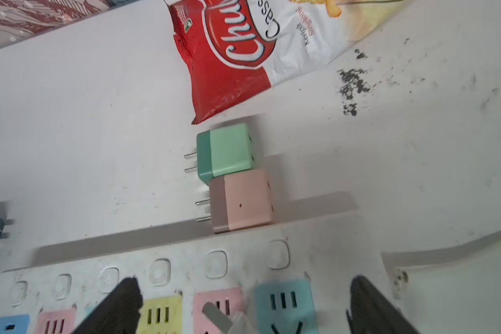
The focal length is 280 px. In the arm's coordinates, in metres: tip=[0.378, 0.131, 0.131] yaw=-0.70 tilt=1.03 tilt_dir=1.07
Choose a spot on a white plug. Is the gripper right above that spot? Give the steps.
White plug: pixel (230, 331)
Spot straight below the gripper: (286, 296)
Error right in the picture ≈ -0.024 m
Error up in the picture ≈ -0.015 m
Picture right, in the arm's axes = (cos(yaw), sin(yaw)) = (cos(-0.70), sin(-0.70)) = (0.765, -0.644)
Picture up, in the arm's axes = (-sin(yaw), cos(yaw)) = (0.644, 0.765)
Move = error right × picture right + error up × picture up = -0.024 × (0.765, -0.644) + (-0.015) × (0.644, 0.765) = (-0.028, 0.004) m
Target = tip + move = (0.378, 0.131) + (-0.028, 0.004) = (0.350, 0.135) m
Distance to move = √((-0.028)² + 0.004²) = 0.028 m
Lined up (within 0.02 m)? 0.028 ≥ 0.02, so no
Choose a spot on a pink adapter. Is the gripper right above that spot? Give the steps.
Pink adapter: pixel (242, 199)
Spot straight below the gripper: (286, 296)
Error right in the picture ≈ -0.028 m
Error up in the picture ≈ 0.059 m
Picture right, in the arm's axes = (cos(yaw), sin(yaw)) = (cos(-0.70), sin(-0.70)) = (0.765, -0.644)
Picture up, in the arm's axes = (-sin(yaw), cos(yaw)) = (0.644, 0.765)
Move = error right × picture right + error up × picture up = -0.028 × (0.765, -0.644) + 0.059 × (0.644, 0.765) = (0.017, 0.063) m
Target = tip + move = (0.378, 0.131) + (0.017, 0.063) = (0.395, 0.194) m
Distance to move = √(0.017² + 0.063²) = 0.065 m
Lined up (within 0.02 m)? 0.065 ≥ 0.02, so no
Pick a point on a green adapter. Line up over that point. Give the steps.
Green adapter: pixel (226, 152)
Spot straight below the gripper: (286, 296)
Error right in the picture ≈ -0.041 m
Error up in the picture ≈ 0.096 m
Picture right, in the arm's axes = (cos(yaw), sin(yaw)) = (cos(-0.70), sin(-0.70)) = (0.765, -0.644)
Picture up, in the arm's axes = (-sin(yaw), cos(yaw)) = (0.644, 0.765)
Move = error right × picture right + error up × picture up = -0.041 × (0.765, -0.644) + 0.096 × (0.644, 0.765) = (0.030, 0.100) m
Target = tip + move = (0.378, 0.131) + (0.030, 0.100) = (0.408, 0.231) m
Distance to move = √(0.030² + 0.100²) = 0.104 m
Lined up before the move (within 0.02 m)? 0.104 ≥ 0.02, so no
